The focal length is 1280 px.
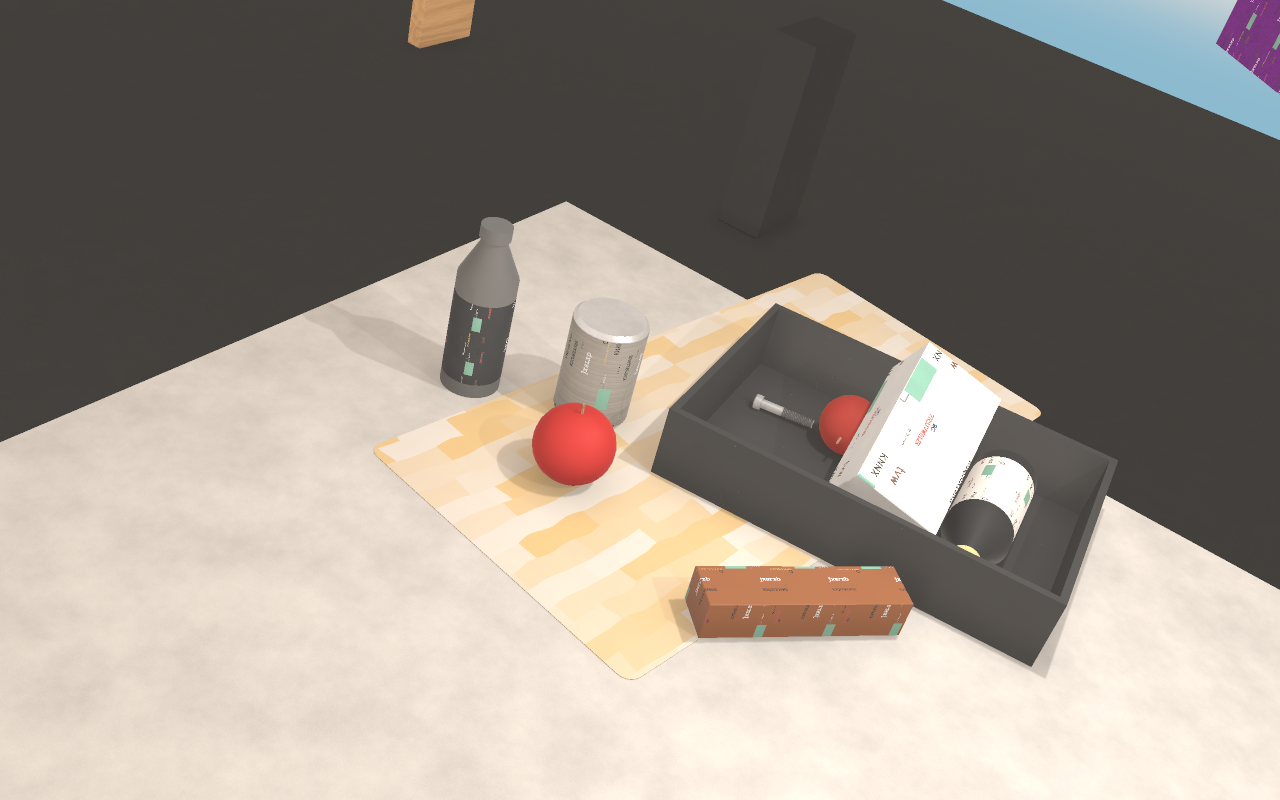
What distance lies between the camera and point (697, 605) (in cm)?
105.0

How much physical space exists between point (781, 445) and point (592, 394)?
0.21m

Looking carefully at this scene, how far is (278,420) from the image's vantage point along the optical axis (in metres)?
1.15

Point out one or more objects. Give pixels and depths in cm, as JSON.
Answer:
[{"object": "bottle", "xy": [991, 505], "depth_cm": 117.3}, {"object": "can", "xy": [603, 357], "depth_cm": 118.9}]

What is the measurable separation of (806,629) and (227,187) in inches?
87.93

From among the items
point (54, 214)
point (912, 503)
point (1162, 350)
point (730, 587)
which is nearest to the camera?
point (730, 587)

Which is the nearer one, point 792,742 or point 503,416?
point 792,742

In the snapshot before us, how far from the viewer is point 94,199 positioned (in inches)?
108.05

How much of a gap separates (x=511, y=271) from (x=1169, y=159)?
12.948 feet

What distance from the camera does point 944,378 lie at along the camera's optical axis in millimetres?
1202

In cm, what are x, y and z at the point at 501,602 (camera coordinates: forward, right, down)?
(103.0, -11.1, 16.2)

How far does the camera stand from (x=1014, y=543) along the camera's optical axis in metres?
1.24

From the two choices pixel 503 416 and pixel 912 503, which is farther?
pixel 503 416

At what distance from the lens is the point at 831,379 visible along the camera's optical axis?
4.499ft

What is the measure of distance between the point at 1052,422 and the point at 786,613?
201.1cm

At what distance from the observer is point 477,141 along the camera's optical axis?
3390 millimetres

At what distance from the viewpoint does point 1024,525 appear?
49.99 inches

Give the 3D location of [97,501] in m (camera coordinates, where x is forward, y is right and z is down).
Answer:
(1.020, -0.431, 0.081)
